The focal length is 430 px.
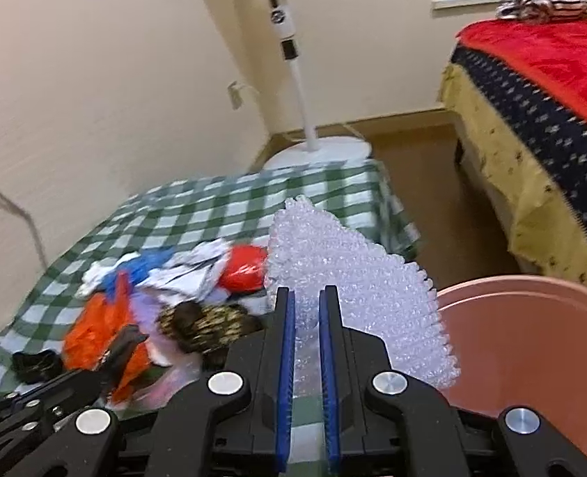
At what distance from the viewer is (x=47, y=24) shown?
572 millimetres

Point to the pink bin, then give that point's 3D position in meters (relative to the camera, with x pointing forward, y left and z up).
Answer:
[550, 368], at (0.366, -0.258, -0.139)

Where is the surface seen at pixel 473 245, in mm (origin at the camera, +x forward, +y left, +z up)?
(978, -437, -23)

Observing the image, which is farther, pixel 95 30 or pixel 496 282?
pixel 95 30

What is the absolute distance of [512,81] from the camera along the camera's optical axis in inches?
21.98

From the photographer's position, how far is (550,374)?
0.37 m

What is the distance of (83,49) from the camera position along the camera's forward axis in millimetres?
669

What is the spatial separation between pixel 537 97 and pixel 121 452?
56.9cm

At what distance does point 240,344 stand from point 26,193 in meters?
0.60

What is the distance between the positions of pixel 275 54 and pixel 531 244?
131.8cm

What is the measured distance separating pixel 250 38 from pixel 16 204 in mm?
1251

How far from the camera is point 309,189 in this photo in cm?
60.6

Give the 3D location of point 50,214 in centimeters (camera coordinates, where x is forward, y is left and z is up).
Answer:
(59.4, 38.1, 2.9)

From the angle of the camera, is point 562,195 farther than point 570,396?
Yes

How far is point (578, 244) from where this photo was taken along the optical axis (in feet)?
1.20

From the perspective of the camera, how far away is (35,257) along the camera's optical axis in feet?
1.83

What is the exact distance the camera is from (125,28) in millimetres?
801

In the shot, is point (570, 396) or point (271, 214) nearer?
point (570, 396)
